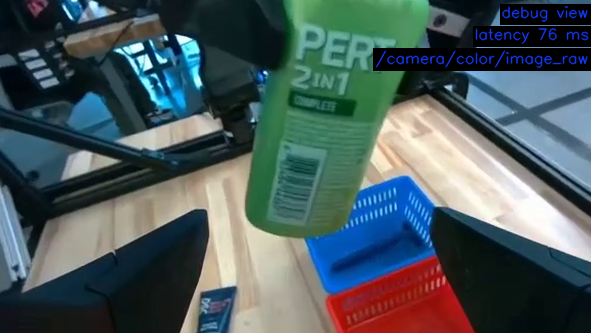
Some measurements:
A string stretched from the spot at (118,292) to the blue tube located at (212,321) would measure 13.8 inches.
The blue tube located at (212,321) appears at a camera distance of 14.6 inches.
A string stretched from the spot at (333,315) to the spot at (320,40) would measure 11.4 inches.
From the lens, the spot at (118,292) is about 2.4 inches away.
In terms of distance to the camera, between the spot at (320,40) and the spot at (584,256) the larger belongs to the spot at (584,256).
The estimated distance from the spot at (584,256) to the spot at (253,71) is 18.9 inches.
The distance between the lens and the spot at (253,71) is 20.2 inches.
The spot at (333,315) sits 12.2 inches from the camera.
